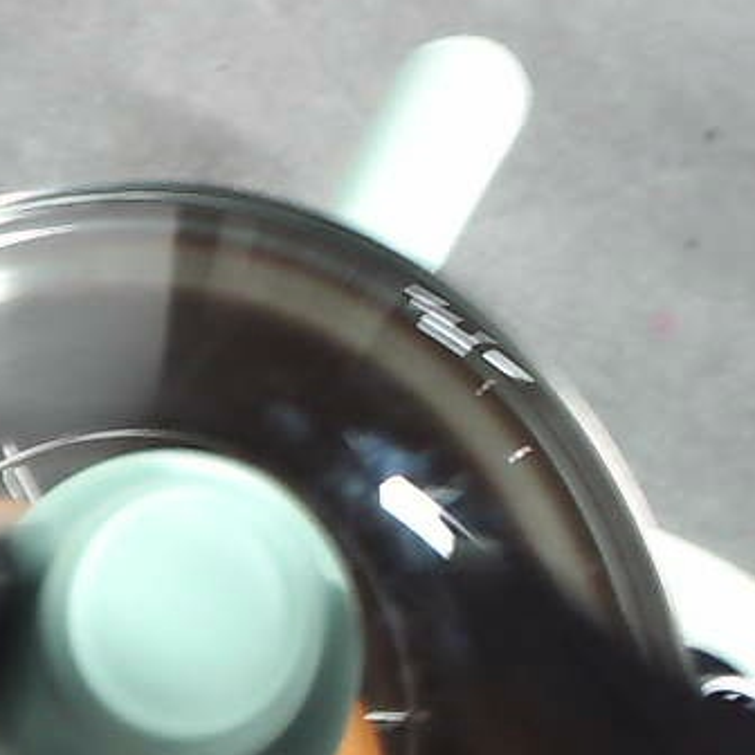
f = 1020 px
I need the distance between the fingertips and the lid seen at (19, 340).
approximately 6.9 cm

